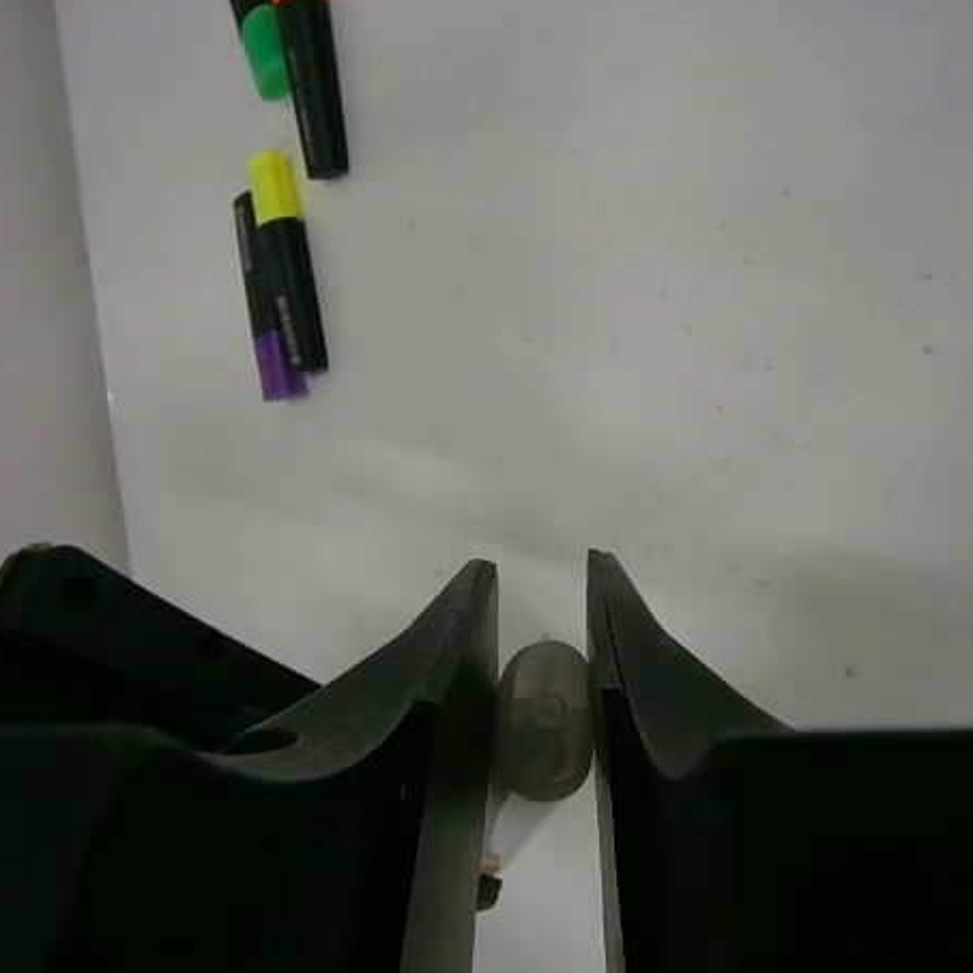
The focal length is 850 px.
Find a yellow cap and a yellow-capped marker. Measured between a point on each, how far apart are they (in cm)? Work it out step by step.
Yellow cap: at (273, 172), depth ≈ 39.6 cm
Yellow-capped marker: at (282, 237), depth ≈ 39.8 cm
Offset across the image ≈ 3.0 cm
Depth offset = 39.8 - 39.6 = 0.2 cm
Straight-line distance = √(offset across the image² + depth offset²) = √(3.0² + 0.2²) = 3.0 cm
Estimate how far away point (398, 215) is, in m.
0.35
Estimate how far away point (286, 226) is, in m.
0.40
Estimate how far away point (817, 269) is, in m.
0.22
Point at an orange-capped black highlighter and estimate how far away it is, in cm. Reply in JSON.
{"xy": [306, 26], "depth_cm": 34.8}
